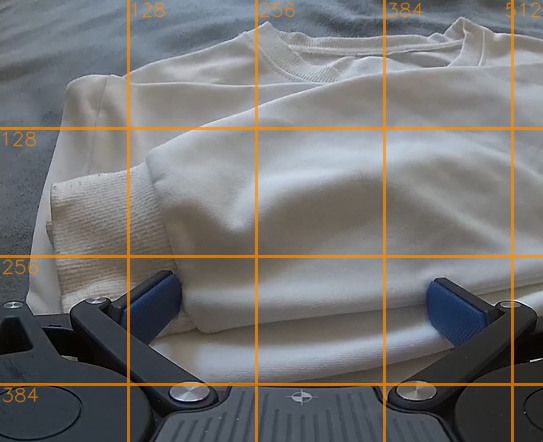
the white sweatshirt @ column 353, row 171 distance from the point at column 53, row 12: 46.8 cm
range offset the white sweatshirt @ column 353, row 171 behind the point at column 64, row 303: 3.4 cm
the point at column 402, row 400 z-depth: 5.9 cm
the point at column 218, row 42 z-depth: 28.6 cm
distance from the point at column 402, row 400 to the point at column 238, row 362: 8.3 cm
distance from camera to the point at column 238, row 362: 13.3 cm
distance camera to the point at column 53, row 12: 39.3 cm
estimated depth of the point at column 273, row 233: 15.8 cm
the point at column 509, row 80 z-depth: 22.7 cm
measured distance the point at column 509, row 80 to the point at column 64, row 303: 30.4 cm
